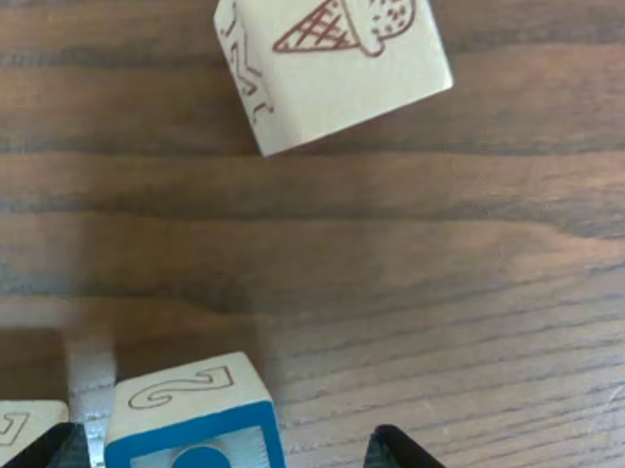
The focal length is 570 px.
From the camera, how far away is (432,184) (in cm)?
13.2

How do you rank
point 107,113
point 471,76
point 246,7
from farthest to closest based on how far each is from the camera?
point 471,76 → point 107,113 → point 246,7

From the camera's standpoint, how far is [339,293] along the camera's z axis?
0.13 meters

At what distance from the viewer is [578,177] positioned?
14.2 centimetres

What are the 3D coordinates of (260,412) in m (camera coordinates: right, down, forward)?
(-0.009, 0.030, 0.094)

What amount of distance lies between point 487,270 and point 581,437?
0.161 feet

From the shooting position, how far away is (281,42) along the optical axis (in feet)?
0.30

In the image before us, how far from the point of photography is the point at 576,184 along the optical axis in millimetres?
142

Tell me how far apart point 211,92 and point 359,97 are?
0.120ft

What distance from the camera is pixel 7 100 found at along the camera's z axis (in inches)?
4.20

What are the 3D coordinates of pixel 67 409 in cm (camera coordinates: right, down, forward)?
(-5.1, 3.6, 11.0)

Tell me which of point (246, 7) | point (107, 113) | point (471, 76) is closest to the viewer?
point (246, 7)

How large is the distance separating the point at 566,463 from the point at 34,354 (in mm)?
127

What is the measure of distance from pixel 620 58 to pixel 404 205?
6.1 cm

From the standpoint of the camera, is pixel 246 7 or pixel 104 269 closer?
pixel 246 7

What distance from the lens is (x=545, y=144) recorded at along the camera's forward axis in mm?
139

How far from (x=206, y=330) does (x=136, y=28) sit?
64mm

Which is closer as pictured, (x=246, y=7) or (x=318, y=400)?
(x=246, y=7)

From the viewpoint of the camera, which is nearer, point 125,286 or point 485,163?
point 125,286

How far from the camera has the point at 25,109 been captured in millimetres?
108

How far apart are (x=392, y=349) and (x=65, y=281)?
0.07m

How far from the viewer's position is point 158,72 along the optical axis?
4.51 inches

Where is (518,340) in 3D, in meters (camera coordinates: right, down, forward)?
(0.047, 0.025, 0.141)
